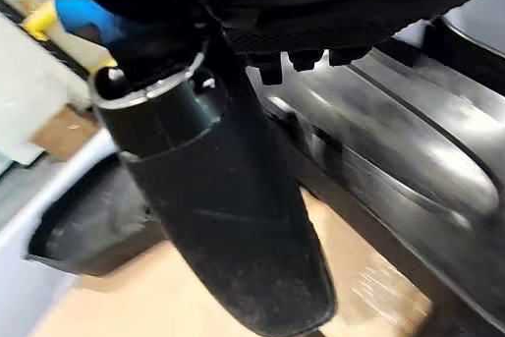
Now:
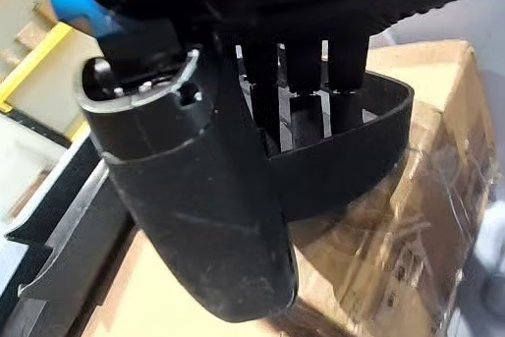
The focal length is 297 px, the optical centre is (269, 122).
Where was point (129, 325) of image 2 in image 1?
[165, 309]
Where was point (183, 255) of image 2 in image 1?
on the gripper
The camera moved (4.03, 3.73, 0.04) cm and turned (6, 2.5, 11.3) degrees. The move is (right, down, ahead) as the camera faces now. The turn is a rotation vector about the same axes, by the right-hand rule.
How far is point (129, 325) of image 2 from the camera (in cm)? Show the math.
In image 1: (165, 309)
Lens distortion: small
With the camera's turn undone = (165, 309) rotated by (-6, -2.5, -11.3) degrees = (187, 379)
Disparity in x = 187 - 129 = 58 px
Pixels from centre = 187 - 269 = -82 px
Depth = (focal length · move right - pixels from centre · move ahead) / disparity = (297 · 4.03 - (-82) · 0.04) / 58 = (1196.91 - (-3.28)) / 58 = 1200.19 / 58 = 20.7 cm
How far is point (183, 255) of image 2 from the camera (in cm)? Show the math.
In image 1: it moves with the camera, so can't triangulate
Depth ≈ 7.8 cm
